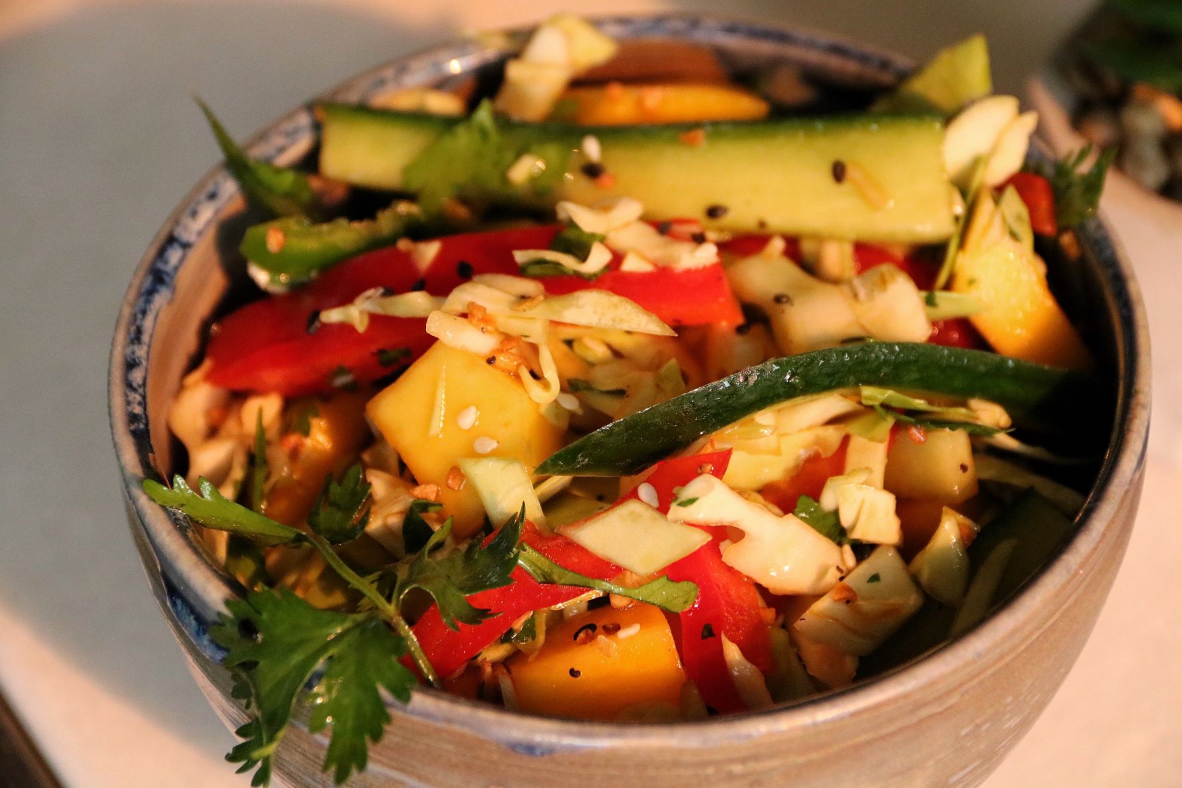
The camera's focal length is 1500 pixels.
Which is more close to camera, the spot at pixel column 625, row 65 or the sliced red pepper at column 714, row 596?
The sliced red pepper at column 714, row 596.
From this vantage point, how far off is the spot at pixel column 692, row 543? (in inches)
Approx. 7 in.
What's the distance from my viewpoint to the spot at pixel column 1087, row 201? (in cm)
Approx. 23 cm.
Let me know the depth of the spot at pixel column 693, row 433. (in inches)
Approx. 8 in.
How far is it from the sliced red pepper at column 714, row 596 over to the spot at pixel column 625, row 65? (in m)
Approx. 0.11 m.
